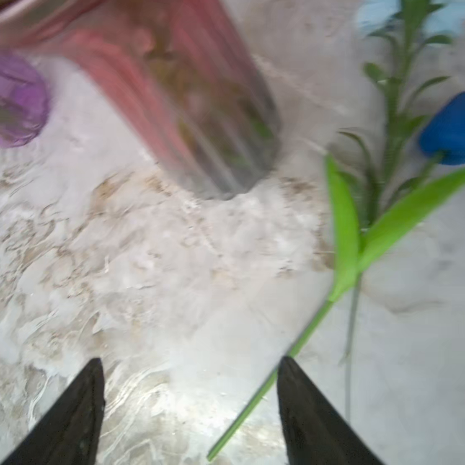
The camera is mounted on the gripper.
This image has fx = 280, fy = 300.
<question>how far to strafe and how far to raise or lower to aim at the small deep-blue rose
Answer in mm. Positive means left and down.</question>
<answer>-165, -50</answer>
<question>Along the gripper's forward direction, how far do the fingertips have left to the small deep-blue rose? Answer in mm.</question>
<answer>119</answer>
